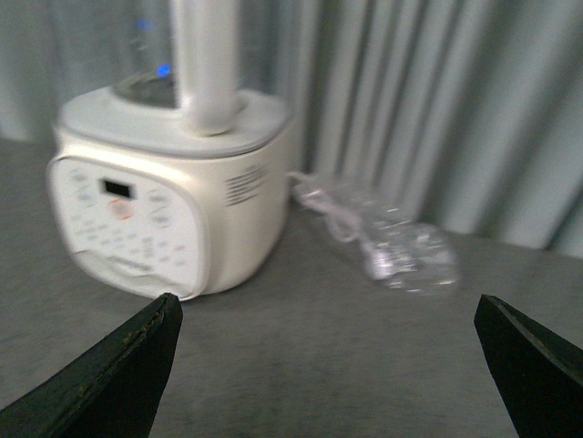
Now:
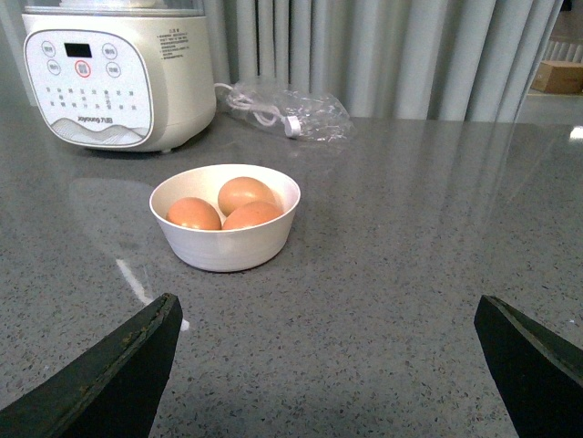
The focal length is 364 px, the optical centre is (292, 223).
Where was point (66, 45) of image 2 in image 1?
[104, 181]
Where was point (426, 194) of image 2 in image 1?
out of view
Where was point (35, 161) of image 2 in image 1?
[53, 287]
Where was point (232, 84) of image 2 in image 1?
[308, 173]
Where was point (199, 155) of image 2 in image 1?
[254, 307]
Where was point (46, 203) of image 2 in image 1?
hidden
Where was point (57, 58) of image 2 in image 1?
[91, 191]
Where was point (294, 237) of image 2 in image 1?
out of view
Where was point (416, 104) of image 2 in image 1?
[534, 232]
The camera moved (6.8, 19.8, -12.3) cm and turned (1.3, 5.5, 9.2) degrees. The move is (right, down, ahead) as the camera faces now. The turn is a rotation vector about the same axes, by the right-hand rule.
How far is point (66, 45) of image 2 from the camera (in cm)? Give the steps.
Match in image 1: (104, 181)
Lens distortion: small
Corrected for the turn = (104, 181) rotated by (-1.3, -5.5, -9.2) degrees = (54, 222)
Disparity in y = 222 - 45 = 177 px
Pixels from centre = 222 - 223 = -1 px
Depth = (focal length * move down - pixels from centre * move ahead) / disparity = (364 * 19.8 - (-1) * (-12.3)) / 177 = (7207.2 - 12.3) / 177 = 7194.9 / 177 = 40.6 cm
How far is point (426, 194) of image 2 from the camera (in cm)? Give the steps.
Match in image 1: out of view, so can't triangulate
Depth by eye ~ 40.7 cm
